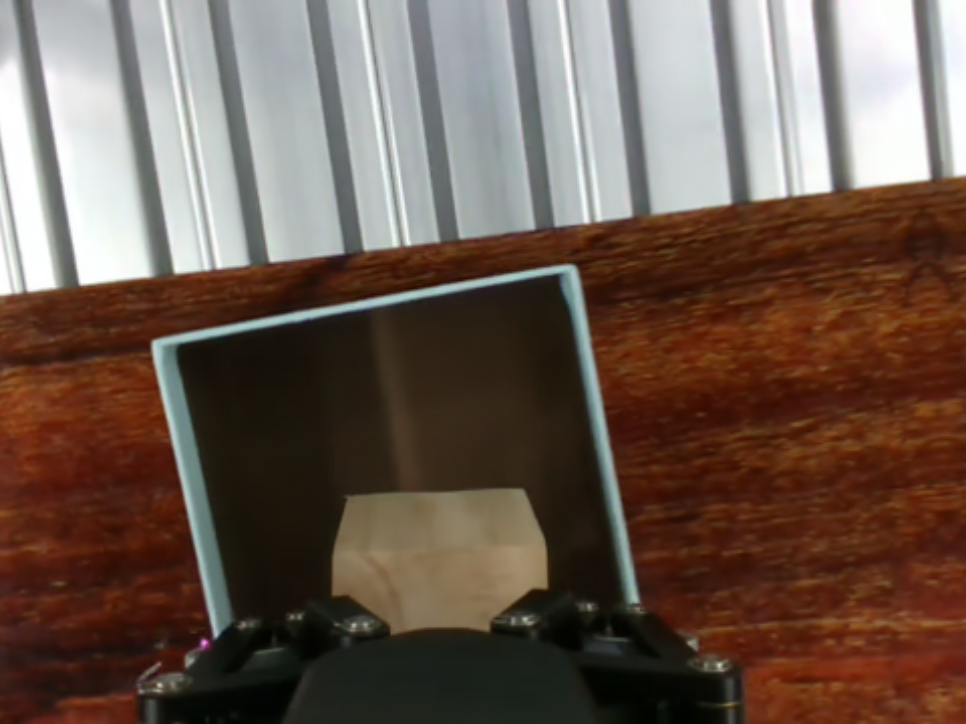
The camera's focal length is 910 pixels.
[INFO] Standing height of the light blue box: 67 mm
